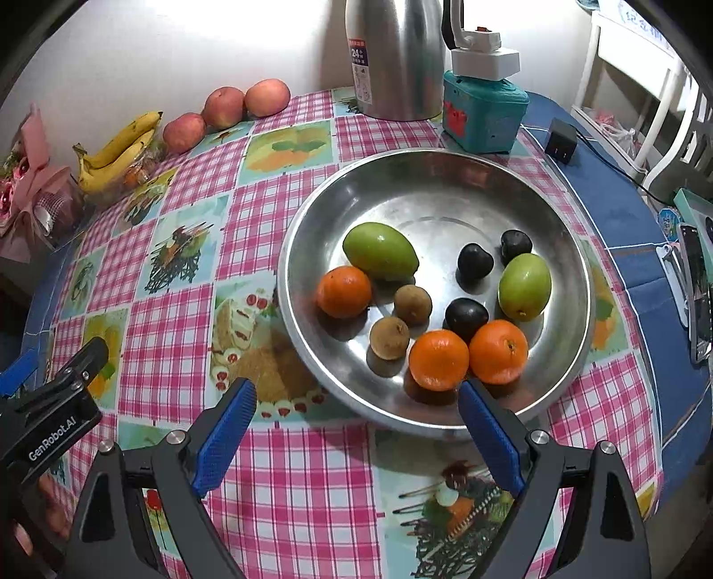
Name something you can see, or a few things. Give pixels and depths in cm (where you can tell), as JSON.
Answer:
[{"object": "teal box", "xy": [483, 111], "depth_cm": 20.0}, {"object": "steel bowl", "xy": [312, 249], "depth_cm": 20.5}, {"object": "black adapter", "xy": [560, 140], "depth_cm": 22.3}, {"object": "phone", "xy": [695, 285]}]

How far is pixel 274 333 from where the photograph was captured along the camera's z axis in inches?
7.84

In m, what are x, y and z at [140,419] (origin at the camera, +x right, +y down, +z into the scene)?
(-0.198, 0.104, 0.178)

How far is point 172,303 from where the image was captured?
8.78 inches

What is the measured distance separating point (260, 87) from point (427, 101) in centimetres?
25.4

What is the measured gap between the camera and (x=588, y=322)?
13.7cm

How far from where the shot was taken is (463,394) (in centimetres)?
10.3

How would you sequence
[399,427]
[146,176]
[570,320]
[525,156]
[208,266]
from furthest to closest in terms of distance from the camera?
[146,176]
[525,156]
[208,266]
[570,320]
[399,427]

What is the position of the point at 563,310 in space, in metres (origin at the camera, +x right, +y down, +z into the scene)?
(0.158, 0.003, 0.165)

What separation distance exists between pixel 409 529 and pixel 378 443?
6.3 cm

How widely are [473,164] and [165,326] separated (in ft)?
1.07

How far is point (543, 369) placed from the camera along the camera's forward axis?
14.8cm

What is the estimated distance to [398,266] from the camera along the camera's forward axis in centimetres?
18.0

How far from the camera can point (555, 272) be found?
0.18m

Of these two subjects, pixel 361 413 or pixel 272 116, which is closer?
pixel 361 413

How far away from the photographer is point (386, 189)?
9.11 inches

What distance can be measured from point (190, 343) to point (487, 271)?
246 mm

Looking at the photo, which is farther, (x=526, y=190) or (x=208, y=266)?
(x=208, y=266)
